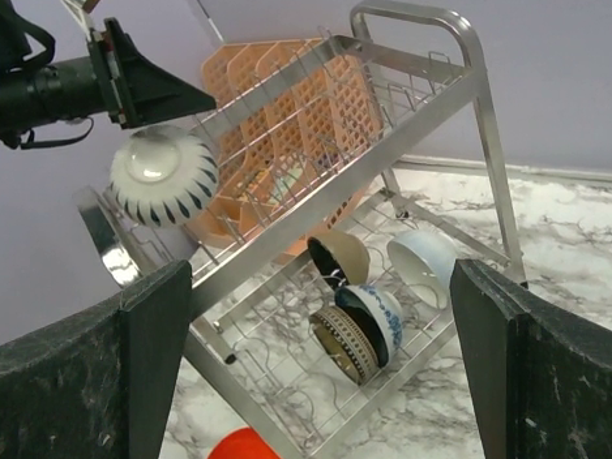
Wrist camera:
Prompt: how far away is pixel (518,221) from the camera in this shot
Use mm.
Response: 808 mm

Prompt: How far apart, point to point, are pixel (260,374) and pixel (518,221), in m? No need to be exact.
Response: 0.48 m

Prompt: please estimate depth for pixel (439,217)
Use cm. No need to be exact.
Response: 86 cm

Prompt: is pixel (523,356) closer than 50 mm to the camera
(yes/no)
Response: no

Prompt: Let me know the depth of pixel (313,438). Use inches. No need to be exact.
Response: 28 in

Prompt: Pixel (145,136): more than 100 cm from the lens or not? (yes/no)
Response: no

